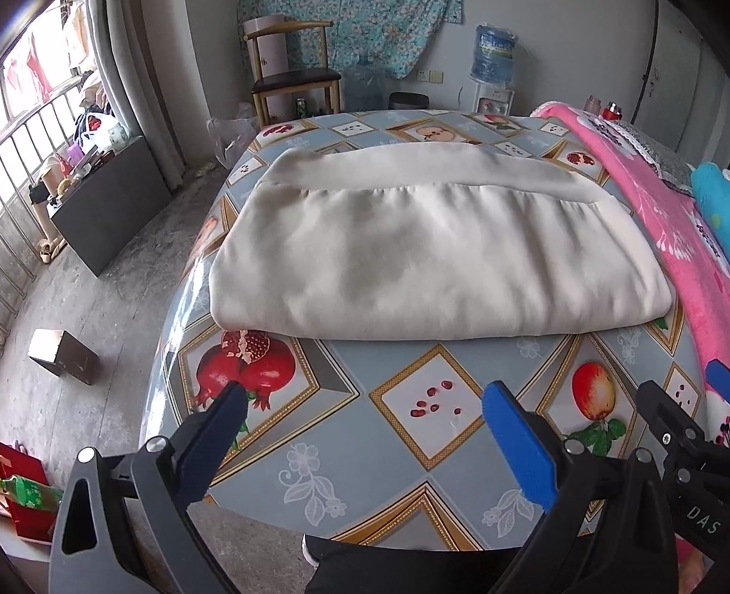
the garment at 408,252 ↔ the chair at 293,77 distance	52.8 inches
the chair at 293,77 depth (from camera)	41.4 inches
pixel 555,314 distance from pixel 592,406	3.5 inches
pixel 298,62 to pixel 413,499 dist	81.5 inches
